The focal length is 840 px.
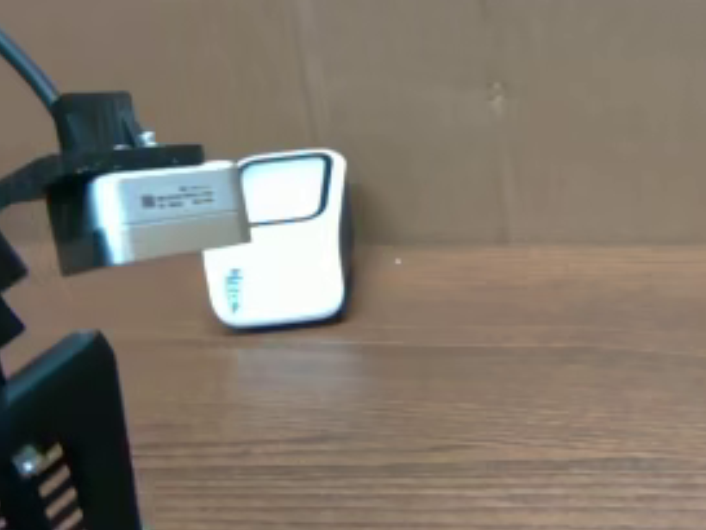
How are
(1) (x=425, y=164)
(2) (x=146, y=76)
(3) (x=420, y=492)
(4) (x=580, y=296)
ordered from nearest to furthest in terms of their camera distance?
(3) (x=420, y=492)
(4) (x=580, y=296)
(1) (x=425, y=164)
(2) (x=146, y=76)

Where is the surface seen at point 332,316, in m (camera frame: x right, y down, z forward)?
(-0.011, 0.035, 0.577)

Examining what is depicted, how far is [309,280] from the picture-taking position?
553 mm

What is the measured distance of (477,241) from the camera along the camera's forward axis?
2.155 feet

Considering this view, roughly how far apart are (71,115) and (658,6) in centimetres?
43.1

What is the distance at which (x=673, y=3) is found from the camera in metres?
0.525

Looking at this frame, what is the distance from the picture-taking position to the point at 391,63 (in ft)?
2.043

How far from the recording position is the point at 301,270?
0.551 meters

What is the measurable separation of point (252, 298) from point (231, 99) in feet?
0.671

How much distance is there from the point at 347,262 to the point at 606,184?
0.642ft

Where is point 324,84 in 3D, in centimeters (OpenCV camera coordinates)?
(-1.9, -13.8, 65.3)

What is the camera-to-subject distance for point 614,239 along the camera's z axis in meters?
0.611

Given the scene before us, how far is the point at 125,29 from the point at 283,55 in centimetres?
13.9

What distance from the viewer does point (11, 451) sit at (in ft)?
0.560

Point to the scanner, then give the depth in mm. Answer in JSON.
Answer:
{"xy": [280, 236], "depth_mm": 556}

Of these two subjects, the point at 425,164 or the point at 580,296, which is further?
the point at 425,164

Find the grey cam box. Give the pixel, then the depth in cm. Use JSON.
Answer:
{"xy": [177, 213], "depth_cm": 21.0}

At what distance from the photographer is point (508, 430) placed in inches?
16.72

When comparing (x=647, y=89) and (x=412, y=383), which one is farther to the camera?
(x=647, y=89)
